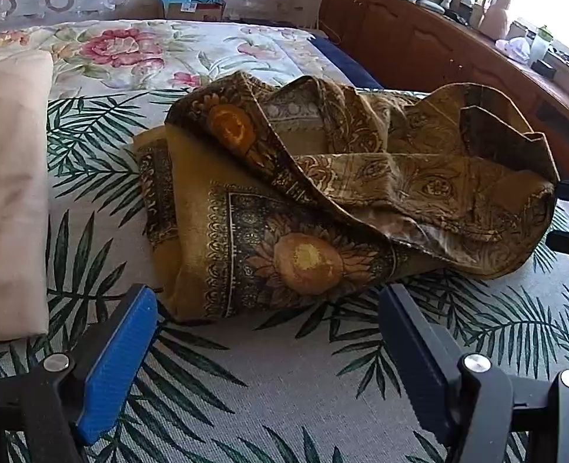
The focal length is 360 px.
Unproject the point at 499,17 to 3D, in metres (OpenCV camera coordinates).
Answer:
(0.931, -0.869, 1.143)

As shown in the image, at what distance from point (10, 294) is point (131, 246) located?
7.2 centimetres

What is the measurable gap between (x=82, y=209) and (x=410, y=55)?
1583 mm

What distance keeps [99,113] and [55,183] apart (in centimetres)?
8.6

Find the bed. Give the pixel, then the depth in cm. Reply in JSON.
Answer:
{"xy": [251, 398], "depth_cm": 14.8}

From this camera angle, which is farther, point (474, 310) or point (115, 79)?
point (115, 79)

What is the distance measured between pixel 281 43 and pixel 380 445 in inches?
48.67

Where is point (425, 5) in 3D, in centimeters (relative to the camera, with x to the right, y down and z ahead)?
(64.0, -97.1, 128.9)

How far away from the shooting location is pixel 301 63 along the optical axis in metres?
1.05

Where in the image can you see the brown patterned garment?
(334, 197)

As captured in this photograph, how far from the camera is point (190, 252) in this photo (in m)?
0.15

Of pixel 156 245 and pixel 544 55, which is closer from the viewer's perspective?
pixel 156 245

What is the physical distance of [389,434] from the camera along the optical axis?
0.485 feet

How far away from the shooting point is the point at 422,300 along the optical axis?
0.21 m

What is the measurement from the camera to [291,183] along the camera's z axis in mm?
172

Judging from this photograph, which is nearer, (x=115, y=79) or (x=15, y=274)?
(x=15, y=274)

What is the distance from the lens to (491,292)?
0.22 metres

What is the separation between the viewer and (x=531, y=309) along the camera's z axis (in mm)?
218

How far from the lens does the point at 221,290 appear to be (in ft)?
0.49
